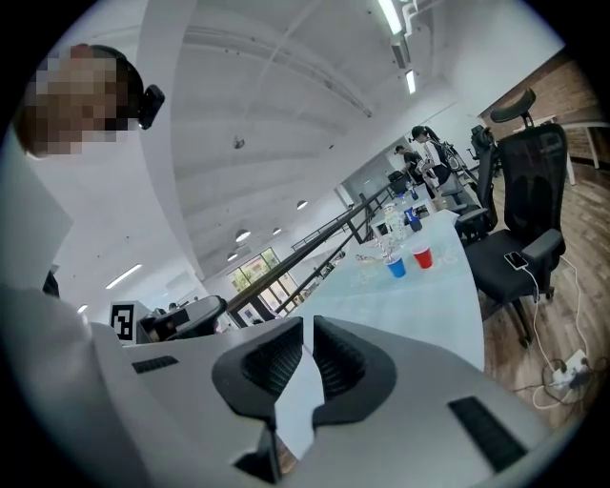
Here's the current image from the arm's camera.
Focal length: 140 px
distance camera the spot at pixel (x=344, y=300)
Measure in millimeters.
628 mm
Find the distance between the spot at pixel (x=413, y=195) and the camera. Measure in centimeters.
137.8 cm
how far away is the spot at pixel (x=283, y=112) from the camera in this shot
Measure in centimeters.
262.0 cm
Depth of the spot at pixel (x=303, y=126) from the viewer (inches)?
133.4 in
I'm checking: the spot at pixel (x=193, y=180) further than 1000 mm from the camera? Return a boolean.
true
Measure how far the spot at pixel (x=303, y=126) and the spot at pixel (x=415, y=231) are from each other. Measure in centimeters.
425.8 cm
